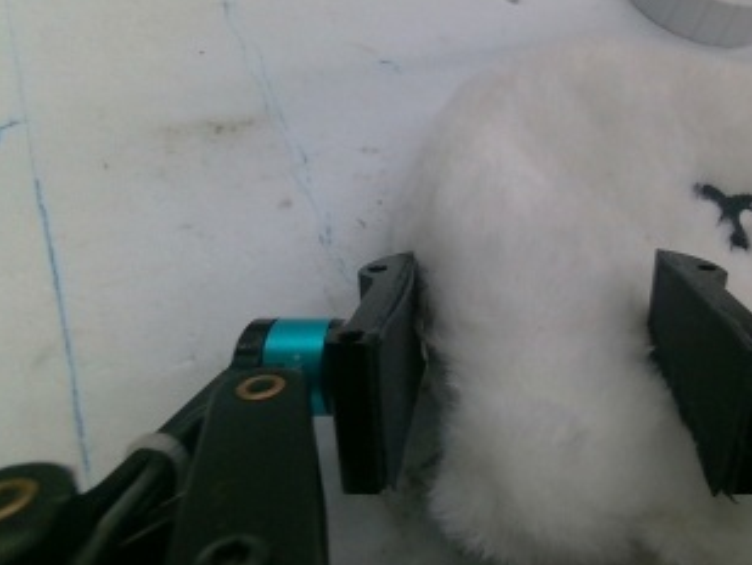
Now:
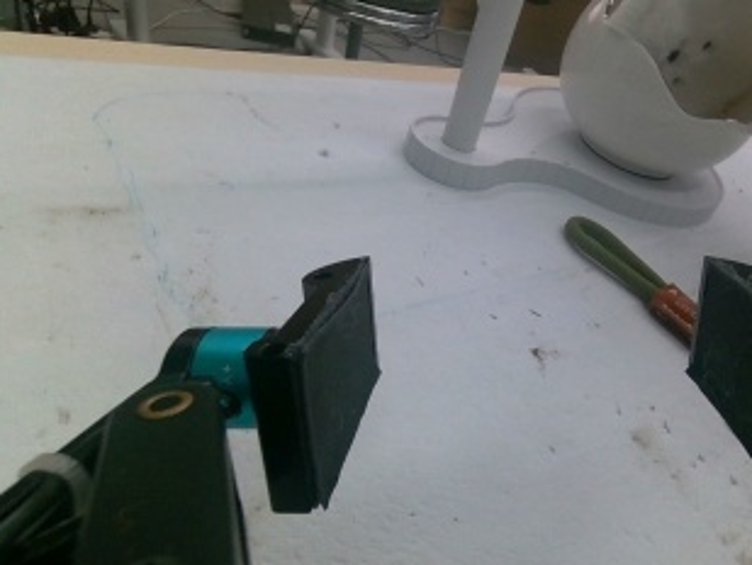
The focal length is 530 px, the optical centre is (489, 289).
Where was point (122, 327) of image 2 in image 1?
hidden
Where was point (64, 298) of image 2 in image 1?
[200, 284]
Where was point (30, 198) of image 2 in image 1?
[137, 112]
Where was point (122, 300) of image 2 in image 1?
[277, 283]
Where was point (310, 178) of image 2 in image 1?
[502, 45]
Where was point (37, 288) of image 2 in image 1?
[164, 269]
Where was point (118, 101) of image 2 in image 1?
out of view
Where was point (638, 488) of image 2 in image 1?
out of view
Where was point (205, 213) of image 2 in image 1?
[368, 117]
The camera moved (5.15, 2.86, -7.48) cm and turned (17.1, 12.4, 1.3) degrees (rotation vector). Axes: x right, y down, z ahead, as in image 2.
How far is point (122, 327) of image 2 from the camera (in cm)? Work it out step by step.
Match in image 1: hidden, so can't triangulate
Depth by eye ≈ 16.6 cm
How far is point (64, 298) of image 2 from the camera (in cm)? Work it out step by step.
Match in image 1: (200, 284)
Lens distortion: small
Corrected for the turn = (200, 284) rotated by (-17.1, -12.4, -1.3) degrees = (9, 470)
Shift in y = 470 − 298 = 172 px
Pixels from centre = 470 − 289 = 181 px
Depth = (focal length × move down − pixels from centre × move ahead) ÷ shift = (530 × 2.86 − 181 × (-7.48)) ÷ 172 = (1515.8 − (-1353.88)) ÷ 172 = 2869.68 ÷ 172 = 16.7 cm
